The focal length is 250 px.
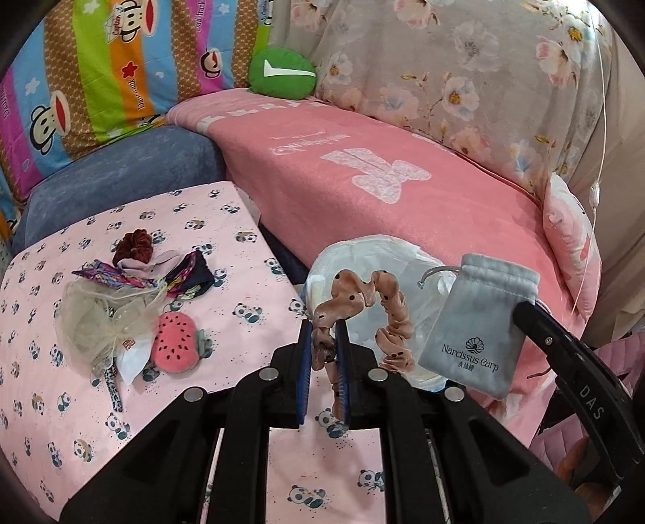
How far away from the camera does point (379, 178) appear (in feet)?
1.736

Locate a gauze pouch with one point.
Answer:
(108, 319)

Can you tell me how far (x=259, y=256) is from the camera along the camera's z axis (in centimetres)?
36.9

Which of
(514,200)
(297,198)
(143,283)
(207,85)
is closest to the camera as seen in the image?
(143,283)

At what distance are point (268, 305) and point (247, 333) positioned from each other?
0.049 m

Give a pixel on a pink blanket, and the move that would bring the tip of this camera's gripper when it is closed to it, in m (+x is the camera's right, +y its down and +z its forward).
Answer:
(403, 202), offset (0.164, -0.157, 0.349)

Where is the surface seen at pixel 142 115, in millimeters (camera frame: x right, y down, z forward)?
(-736, -597, 673)

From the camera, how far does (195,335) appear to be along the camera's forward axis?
24.3 cm

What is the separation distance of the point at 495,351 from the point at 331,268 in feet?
0.873

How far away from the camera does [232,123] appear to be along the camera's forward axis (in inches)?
26.11

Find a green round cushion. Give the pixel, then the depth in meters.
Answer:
(281, 73), 0.954 meters

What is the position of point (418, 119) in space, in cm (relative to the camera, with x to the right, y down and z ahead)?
(40.2, -60.2, 86.8)

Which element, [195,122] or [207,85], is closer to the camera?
[195,122]

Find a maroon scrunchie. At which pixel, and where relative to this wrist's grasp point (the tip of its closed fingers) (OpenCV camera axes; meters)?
[132, 244], offset (-0.303, -0.062, 0.178)

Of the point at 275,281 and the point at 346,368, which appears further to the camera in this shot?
the point at 275,281

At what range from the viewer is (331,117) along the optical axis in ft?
2.838

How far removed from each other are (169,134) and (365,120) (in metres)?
0.789

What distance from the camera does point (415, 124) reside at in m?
0.896

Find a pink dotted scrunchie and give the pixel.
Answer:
(387, 319)

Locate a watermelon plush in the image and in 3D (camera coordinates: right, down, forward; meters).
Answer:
(175,341), at (-0.156, 0.084, 0.218)

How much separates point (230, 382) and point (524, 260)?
60.9 centimetres

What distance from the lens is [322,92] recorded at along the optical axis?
1.059 m

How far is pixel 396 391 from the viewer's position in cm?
6.7
